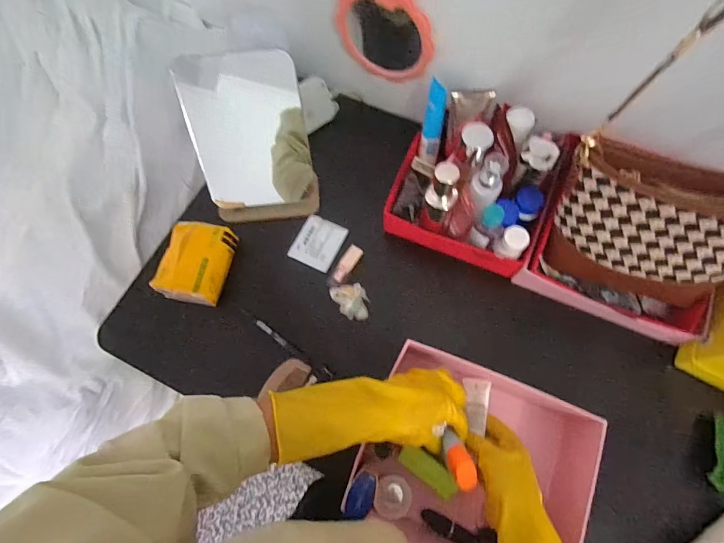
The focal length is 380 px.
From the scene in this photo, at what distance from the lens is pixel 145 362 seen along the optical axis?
0.58 meters

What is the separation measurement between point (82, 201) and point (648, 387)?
1022mm

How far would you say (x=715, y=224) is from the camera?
1.279ft

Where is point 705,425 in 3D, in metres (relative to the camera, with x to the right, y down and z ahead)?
(0.490, 0.220, 0.512)

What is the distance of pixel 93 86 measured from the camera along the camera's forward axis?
0.78 metres

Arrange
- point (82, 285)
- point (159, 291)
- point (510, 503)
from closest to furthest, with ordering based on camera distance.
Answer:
point (510, 503) < point (159, 291) < point (82, 285)

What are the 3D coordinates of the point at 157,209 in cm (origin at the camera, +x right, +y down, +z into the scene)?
(-38.9, -11.7, 75.4)

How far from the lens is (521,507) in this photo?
0.36 metres

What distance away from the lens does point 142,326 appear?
23.84 inches

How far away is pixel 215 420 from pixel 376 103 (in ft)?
1.99

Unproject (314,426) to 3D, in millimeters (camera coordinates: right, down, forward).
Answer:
(-43, 147, 360)

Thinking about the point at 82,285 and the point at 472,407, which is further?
the point at 82,285

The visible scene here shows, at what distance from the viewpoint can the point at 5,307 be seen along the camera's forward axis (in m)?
0.80

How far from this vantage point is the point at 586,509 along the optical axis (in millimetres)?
406

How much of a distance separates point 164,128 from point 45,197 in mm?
260

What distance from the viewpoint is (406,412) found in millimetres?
391

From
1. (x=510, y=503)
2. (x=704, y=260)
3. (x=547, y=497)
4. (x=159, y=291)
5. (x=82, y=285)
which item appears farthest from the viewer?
(x=82, y=285)

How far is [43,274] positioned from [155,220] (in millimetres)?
247

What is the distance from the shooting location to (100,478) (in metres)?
0.23

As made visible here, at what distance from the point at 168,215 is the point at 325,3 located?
46.8 cm

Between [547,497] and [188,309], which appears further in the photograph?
[188,309]

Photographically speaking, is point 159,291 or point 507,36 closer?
point 507,36

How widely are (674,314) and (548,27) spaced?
17.05 inches
